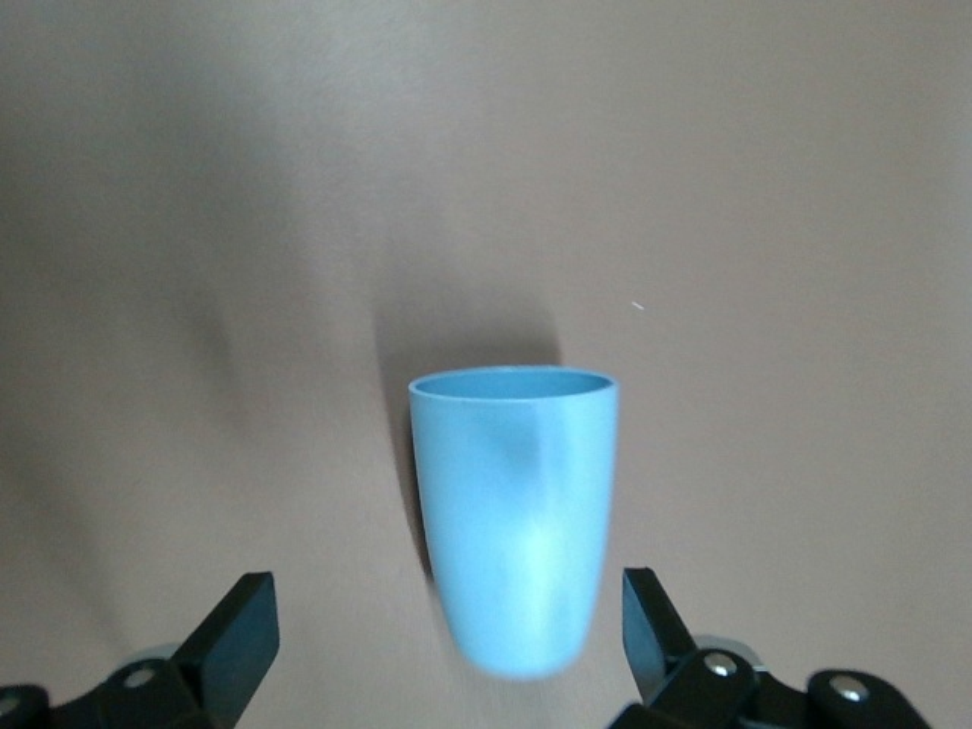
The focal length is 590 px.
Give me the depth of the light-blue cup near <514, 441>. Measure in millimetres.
Roughly 223 millimetres
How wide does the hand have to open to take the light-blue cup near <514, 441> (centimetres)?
Roughly 7.9 centimetres
